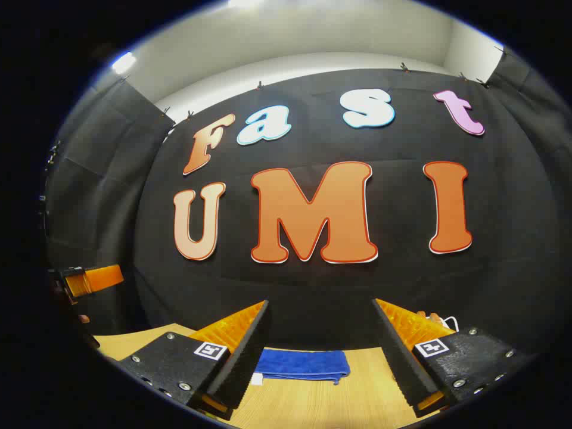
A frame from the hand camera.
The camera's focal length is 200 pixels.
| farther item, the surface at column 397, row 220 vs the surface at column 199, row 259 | the surface at column 199, row 259 |
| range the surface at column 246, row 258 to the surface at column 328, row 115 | 61.3 centimeters |
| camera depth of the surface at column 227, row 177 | 65.2 centimeters |
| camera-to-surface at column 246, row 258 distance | 57.5 centimeters |
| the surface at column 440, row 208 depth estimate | 40.3 centimeters |
